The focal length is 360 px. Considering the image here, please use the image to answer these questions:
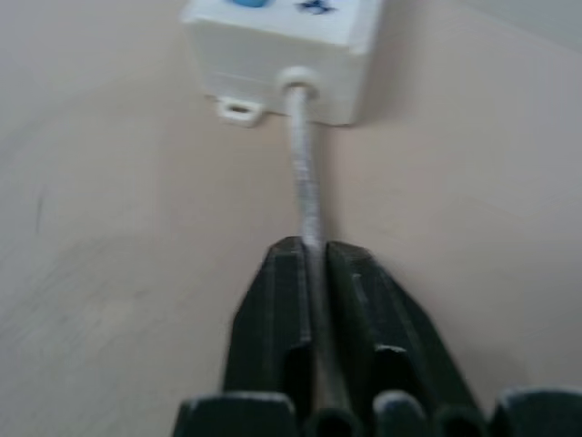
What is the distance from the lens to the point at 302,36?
0.107 meters

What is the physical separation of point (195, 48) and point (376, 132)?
69 mm

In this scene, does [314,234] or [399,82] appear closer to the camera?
[314,234]

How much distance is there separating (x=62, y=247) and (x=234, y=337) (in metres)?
0.079

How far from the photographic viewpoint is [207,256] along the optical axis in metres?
0.110

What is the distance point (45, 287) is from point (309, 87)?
0.339 ft

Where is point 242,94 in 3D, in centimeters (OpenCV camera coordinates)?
(-1.6, -4.4, 12.7)

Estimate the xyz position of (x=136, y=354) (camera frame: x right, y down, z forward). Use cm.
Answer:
(-4.1, 3.7, 9.8)

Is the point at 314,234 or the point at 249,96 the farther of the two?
the point at 249,96

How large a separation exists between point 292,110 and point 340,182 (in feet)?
0.094

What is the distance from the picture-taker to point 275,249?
0.084 meters

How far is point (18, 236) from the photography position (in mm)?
114

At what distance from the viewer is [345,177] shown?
0.121 meters

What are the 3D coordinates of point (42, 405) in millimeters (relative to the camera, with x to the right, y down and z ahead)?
(-64, 49, 93)

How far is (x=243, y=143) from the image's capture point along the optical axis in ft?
0.422

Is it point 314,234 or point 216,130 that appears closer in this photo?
point 314,234

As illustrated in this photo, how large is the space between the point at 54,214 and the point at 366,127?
0.112 meters

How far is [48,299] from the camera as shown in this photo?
0.344ft

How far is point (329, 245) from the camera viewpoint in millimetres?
91

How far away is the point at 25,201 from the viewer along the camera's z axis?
0.119 meters
